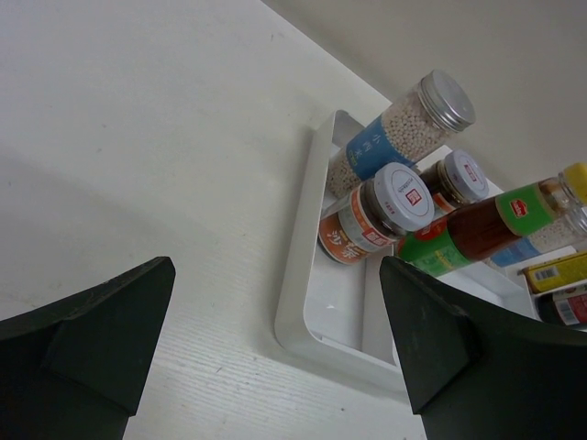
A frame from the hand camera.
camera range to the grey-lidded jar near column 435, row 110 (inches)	11.5
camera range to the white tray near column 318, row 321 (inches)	12.2
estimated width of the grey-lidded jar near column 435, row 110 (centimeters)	5.6
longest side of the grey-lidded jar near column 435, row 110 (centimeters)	15.5
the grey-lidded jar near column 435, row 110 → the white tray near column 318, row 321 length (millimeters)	202
